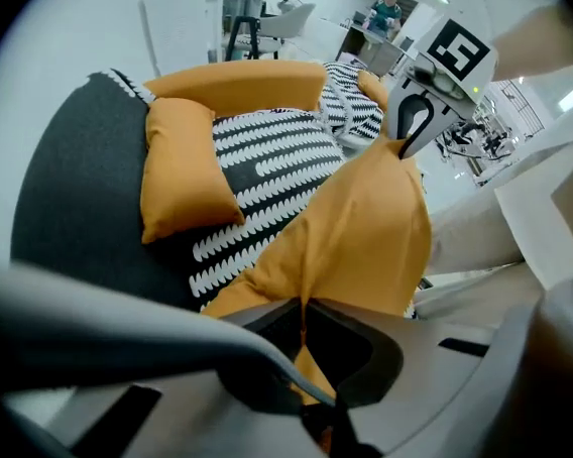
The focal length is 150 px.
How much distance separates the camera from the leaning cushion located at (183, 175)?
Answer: Around 24.0 cm
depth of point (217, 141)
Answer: Around 38.1 cm
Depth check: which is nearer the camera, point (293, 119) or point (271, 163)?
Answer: Point (271, 163)
